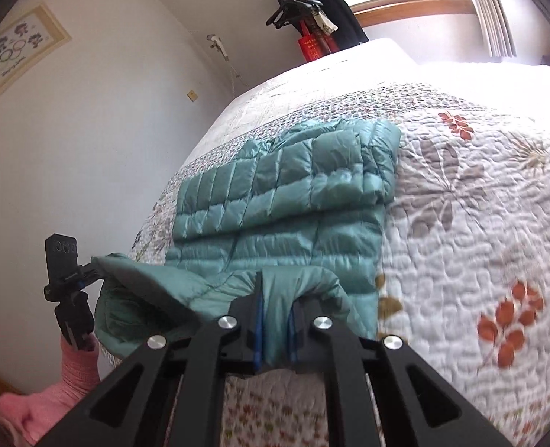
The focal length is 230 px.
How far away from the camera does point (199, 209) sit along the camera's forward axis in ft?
1.429

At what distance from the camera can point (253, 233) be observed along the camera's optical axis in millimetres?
339

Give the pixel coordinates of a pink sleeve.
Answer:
[77,374]

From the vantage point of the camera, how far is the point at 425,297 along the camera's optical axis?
18.2 cm

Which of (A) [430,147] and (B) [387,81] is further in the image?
(B) [387,81]

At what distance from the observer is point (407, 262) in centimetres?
21.4

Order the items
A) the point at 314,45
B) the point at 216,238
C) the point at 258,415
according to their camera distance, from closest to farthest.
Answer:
1. the point at 258,415
2. the point at 216,238
3. the point at 314,45

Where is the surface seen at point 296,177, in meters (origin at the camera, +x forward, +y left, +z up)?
(0.307, -0.029, 0.063)

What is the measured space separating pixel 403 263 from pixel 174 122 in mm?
1745

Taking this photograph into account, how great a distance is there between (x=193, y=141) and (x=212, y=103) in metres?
0.447

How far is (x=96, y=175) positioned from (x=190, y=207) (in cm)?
108.2

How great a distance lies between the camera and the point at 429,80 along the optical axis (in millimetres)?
374

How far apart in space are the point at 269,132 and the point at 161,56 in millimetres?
1611

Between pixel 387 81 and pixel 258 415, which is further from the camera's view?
pixel 387 81

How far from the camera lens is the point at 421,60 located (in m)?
0.442

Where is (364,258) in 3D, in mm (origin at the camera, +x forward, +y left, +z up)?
(219, -91, -36)

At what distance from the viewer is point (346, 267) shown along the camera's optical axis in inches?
8.74

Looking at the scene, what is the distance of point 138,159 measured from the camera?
126.4 cm
